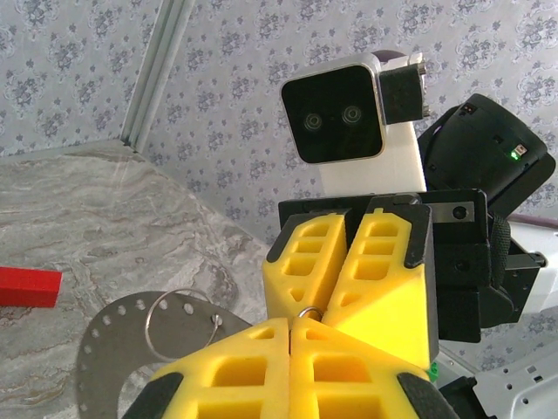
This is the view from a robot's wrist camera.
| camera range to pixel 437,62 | 23.0 inches |
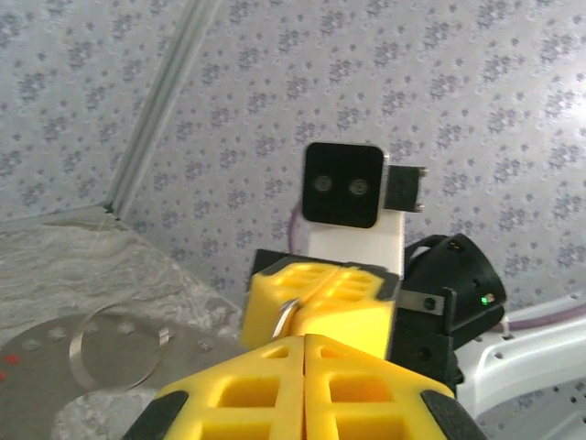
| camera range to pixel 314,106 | 27.3 inches |
